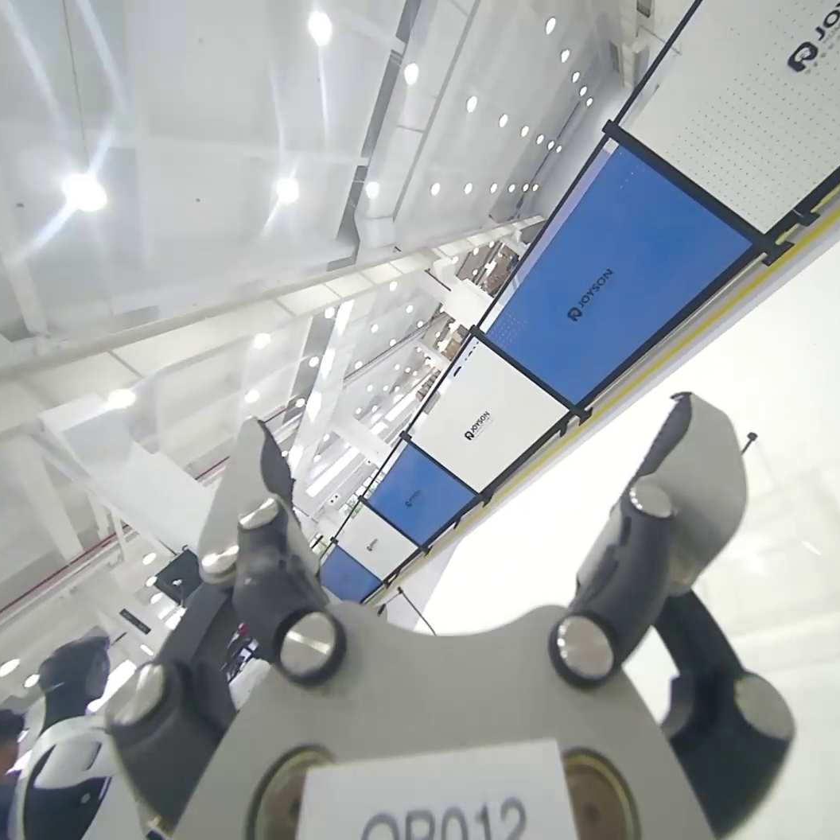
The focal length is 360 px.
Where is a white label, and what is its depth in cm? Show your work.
Location: (438, 795)
Endpoints: (303, 789), (566, 789)
Span in the image = 566 − 303 = 263 px
True span ≈ 3.3 cm
Distance from the camera = focal length × true span / span in the image = 360 × 3.3 / 263 = 4.5 cm
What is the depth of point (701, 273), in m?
1.999
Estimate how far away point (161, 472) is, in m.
4.111
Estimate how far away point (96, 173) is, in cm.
304.9
